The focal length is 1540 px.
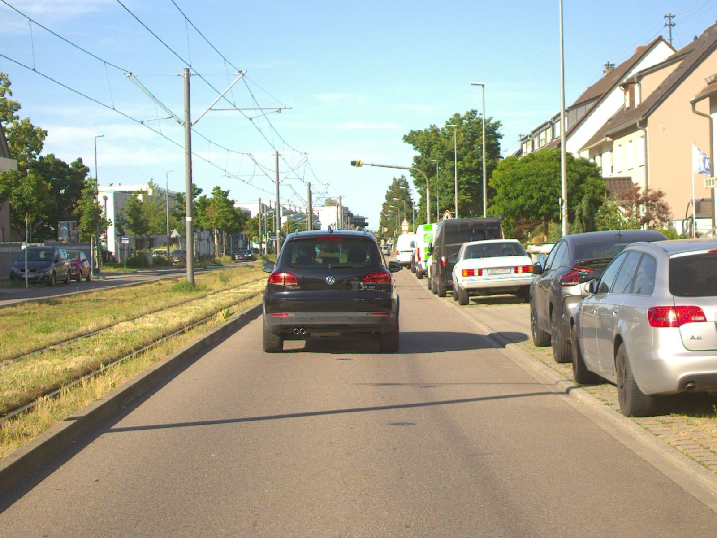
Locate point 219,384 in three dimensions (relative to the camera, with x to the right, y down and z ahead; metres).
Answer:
(-1.47, 1.21, 16.21)

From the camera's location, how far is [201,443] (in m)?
11.7

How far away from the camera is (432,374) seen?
1759 centimetres

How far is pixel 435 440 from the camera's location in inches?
461

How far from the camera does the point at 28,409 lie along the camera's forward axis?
565 inches

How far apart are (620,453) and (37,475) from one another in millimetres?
4151

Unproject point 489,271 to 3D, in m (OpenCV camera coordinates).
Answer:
(2.88, 0.06, 33.91)

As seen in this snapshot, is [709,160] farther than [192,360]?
Yes

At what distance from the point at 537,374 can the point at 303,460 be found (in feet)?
24.0

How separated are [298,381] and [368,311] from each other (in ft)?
10.9

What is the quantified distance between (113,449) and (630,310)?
468cm

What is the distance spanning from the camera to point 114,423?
42.1 feet

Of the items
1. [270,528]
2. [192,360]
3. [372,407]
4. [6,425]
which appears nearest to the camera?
[270,528]

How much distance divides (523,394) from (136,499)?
681 centimetres

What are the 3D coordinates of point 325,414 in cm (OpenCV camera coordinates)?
(-29, 127, 1347)

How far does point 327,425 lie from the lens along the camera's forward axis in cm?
1272

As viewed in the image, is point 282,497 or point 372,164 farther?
point 372,164

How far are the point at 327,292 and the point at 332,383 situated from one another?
349cm

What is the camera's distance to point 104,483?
31.7 feet

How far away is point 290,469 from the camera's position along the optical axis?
33.8 ft

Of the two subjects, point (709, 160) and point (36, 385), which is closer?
point (36, 385)

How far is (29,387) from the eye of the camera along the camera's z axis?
15627 mm

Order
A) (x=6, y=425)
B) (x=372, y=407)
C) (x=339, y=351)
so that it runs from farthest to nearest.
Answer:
1. (x=339, y=351)
2. (x=372, y=407)
3. (x=6, y=425)
